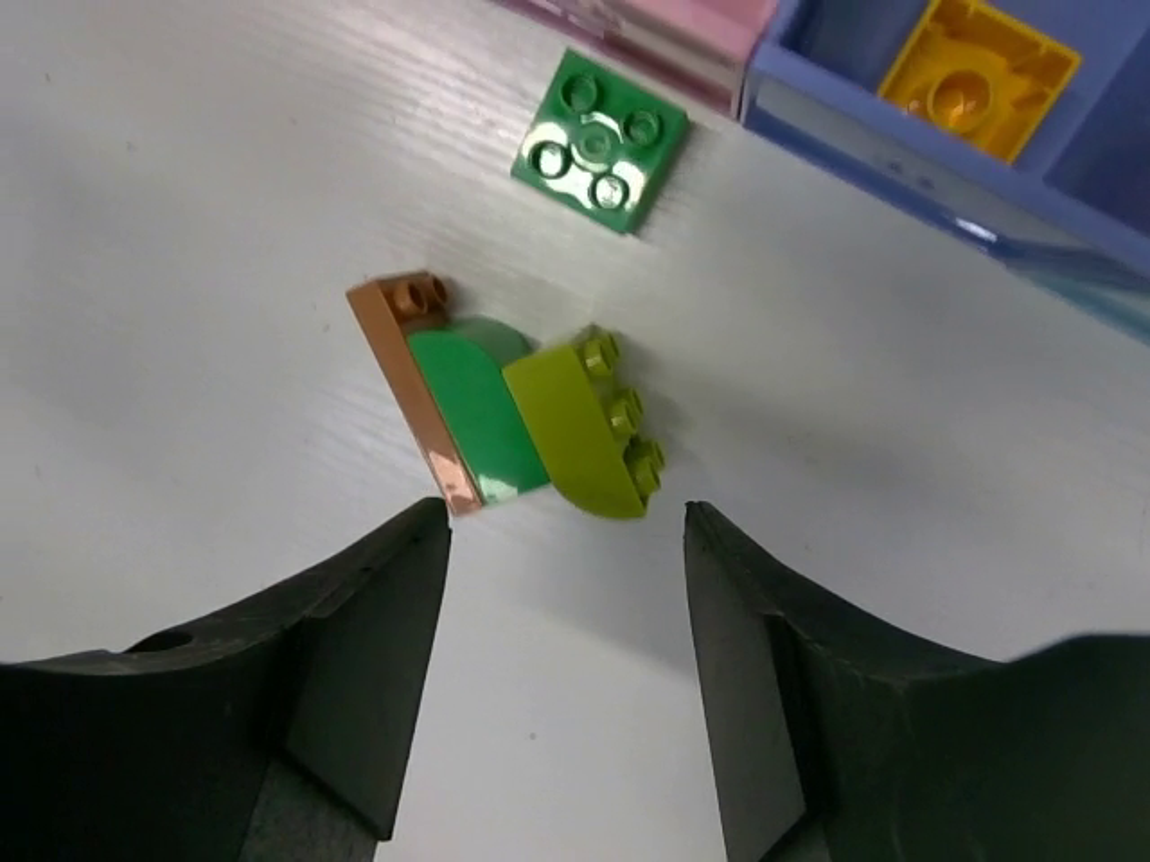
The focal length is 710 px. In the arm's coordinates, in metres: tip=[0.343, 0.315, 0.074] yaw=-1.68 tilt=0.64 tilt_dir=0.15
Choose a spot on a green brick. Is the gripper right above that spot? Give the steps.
Green brick: pixel (477, 410)
Going straight down, the gripper lands at: (588, 477)
Error right in the picture ≈ -0.029 m
Error up in the picture ≈ 0.015 m
Picture right, in the arm's axes = (cos(yaw), sin(yaw)) = (cos(-1.68), sin(-1.68)) = (-0.109, -0.994)
Picture up, in the arm's axes = (-sin(yaw), cos(yaw)) = (0.994, -0.109)
Move = error right * picture right + error up * picture up = -0.029 * (-0.109, -0.994) + 0.015 * (0.994, -0.109) = (0.018, 0.027) m
Target = tip + move = (0.343, 0.315) + (0.018, 0.027) = (0.361, 0.342) m
Length of the move = sqrt(0.018^2 + 0.027^2) = 0.032 m
Lined up (within 0.02 m)? 0.032 >= 0.02, so no
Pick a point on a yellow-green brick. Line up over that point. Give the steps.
Yellow-green brick: pixel (584, 433)
Going straight down, the gripper lands at: (588, 477)
Error right in the picture ≈ -0.001 m
Error up in the picture ≈ 0.011 m
Picture right, in the arm's axes = (cos(yaw), sin(yaw)) = (cos(-1.68), sin(-1.68)) = (-0.109, -0.994)
Picture up, in the arm's axes = (-sin(yaw), cos(yaw)) = (0.994, -0.109)
Move = error right * picture right + error up * picture up = -0.001 * (-0.109, -0.994) + 0.011 * (0.994, -0.109) = (0.011, 0.000) m
Target = tip + move = (0.343, 0.315) + (0.011, 0.000) = (0.354, 0.315) m
Length of the move = sqrt(0.011^2 + 0.000^2) = 0.011 m
Lined up before the move (within 0.02 m)? 0.011 < 0.02, so yes
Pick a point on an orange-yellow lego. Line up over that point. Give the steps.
Orange-yellow lego: pixel (980, 74)
Going straight down, the gripper lands at: (588, 477)
Error right in the picture ≈ 0.080 m
Error up in the picture ≈ 0.089 m
Picture right, in the arm's axes = (cos(yaw), sin(yaw)) = (cos(-1.68), sin(-1.68)) = (-0.109, -0.994)
Picture up, in the arm's axes = (-sin(yaw), cos(yaw)) = (0.994, -0.109)
Move = error right * picture right + error up * picture up = 0.080 * (-0.109, -0.994) + 0.089 * (0.994, -0.109) = (0.080, -0.089) m
Target = tip + move = (0.343, 0.315) + (0.080, -0.089) = (0.423, 0.226) m
Length of the move = sqrt(0.080^2 + (-0.089)^2) = 0.120 m
Lined up before the move (within 0.02 m)? 0.120 >= 0.02, so no
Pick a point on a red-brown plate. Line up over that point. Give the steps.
Red-brown plate: pixel (405, 385)
Going straight down, the gripper lands at: (588, 477)
Error right in the picture ≈ -0.047 m
Error up in the picture ≈ 0.021 m
Picture right, in the arm's axes = (cos(yaw), sin(yaw)) = (cos(-1.68), sin(-1.68)) = (-0.109, -0.994)
Picture up, in the arm's axes = (-sin(yaw), cos(yaw)) = (0.994, -0.109)
Move = error right * picture right + error up * picture up = -0.047 * (-0.109, -0.994) + 0.021 * (0.994, -0.109) = (0.026, 0.044) m
Target = tip + move = (0.343, 0.315) + (0.026, 0.044) = (0.369, 0.359) m
Length of the move = sqrt(0.026^2 + 0.044^2) = 0.051 m
Lined up before the move (within 0.02 m)? 0.051 >= 0.02, so no
